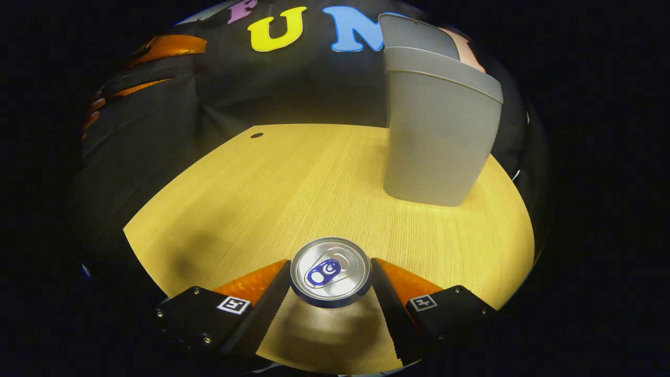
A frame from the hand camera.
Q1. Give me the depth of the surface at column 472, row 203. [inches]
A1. 10.6 in

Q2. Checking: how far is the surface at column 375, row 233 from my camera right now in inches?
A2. 9.5 in

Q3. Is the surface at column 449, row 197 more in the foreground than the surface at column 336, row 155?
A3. yes

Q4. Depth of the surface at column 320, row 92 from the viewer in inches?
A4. 20.2 in

